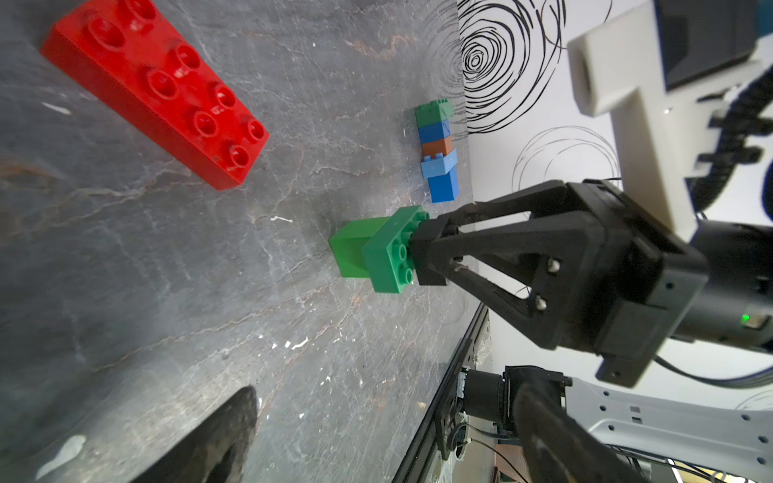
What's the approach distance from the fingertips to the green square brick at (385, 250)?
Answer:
0.079 m.
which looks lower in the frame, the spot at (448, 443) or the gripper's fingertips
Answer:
The spot at (448, 443).
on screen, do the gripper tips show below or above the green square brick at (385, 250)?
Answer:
Below.
